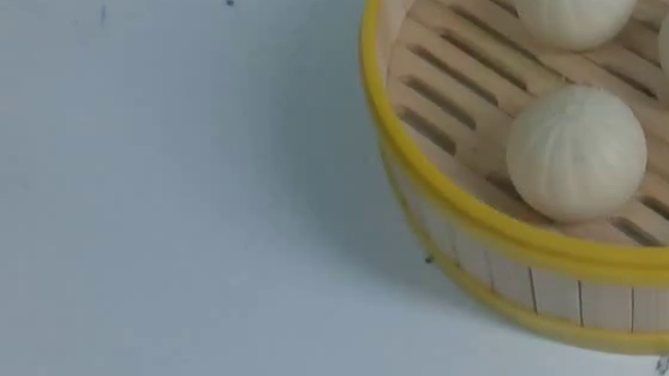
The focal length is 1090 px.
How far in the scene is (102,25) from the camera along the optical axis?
1.839ft

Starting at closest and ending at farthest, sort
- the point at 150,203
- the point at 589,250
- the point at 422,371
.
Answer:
the point at 589,250 < the point at 422,371 < the point at 150,203

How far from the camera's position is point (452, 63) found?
458 millimetres

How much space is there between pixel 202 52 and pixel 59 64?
2.79 inches

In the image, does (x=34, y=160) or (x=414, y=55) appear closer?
(x=414, y=55)

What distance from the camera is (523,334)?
0.41 metres

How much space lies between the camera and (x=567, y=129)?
1.247ft

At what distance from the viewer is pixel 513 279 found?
38.9 cm

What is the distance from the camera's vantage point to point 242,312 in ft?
1.47

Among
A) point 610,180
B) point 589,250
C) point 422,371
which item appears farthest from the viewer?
point 422,371

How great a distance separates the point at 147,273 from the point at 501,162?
0.510ft

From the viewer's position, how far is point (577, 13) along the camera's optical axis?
1.380 feet

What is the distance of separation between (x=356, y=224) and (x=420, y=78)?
6.6 centimetres

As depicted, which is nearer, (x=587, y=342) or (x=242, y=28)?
(x=587, y=342)

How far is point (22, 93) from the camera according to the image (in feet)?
1.79

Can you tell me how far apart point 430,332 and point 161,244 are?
4.93 inches

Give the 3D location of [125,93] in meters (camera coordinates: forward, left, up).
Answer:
(0.531, 0.097, 0.045)

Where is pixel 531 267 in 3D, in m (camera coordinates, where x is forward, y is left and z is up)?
(0.370, -0.067, -0.027)

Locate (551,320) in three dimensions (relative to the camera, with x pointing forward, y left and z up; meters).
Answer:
(0.396, -0.079, -0.049)

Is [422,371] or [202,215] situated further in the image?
[202,215]

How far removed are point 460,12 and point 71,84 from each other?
0.631 ft

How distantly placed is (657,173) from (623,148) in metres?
0.04

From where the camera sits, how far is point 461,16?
0.47m
